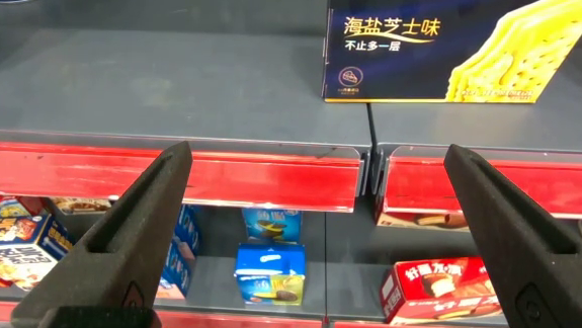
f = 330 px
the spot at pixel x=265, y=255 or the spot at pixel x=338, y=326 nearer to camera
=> The spot at pixel x=265, y=255.
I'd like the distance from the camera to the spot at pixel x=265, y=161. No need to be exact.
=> ~22 cm.
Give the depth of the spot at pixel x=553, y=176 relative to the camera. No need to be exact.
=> ~21 cm.
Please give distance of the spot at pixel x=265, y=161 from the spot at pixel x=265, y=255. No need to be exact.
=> ~27 cm.
